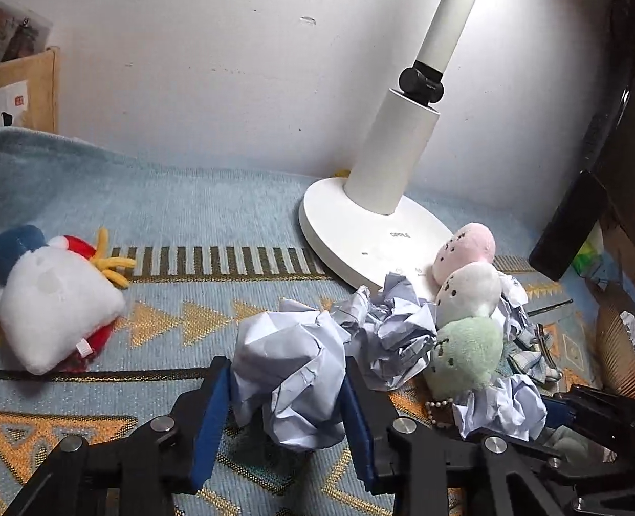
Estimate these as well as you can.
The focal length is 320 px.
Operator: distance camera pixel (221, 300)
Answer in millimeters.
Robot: 158 millimeters
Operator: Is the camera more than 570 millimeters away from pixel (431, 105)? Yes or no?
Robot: No
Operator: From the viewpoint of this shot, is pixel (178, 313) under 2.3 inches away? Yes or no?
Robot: No
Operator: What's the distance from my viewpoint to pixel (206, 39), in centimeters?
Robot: 18.1 centimeters
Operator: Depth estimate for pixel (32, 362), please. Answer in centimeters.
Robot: 7.5 centimeters
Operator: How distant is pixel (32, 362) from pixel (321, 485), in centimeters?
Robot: 12.5 centimeters
